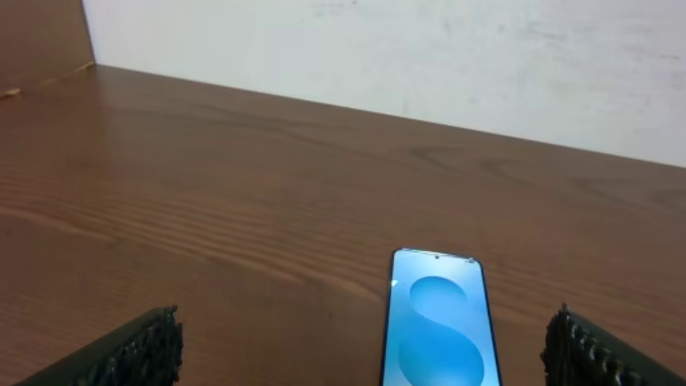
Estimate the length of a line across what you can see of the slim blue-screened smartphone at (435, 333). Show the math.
True size ≈ 7.4 cm
Opposite edges: (385, 333), (492, 333)
Size in pixels = 492 − 385 = 107 px
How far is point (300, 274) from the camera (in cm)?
33.4
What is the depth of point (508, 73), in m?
0.550
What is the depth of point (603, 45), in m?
0.515
